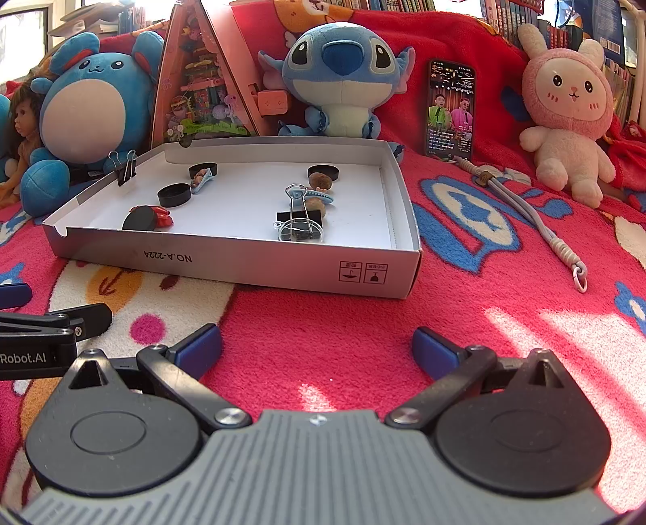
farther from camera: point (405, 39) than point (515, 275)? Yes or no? yes
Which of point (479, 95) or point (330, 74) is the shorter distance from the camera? point (330, 74)
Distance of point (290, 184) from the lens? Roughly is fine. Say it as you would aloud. three hundred millimetres
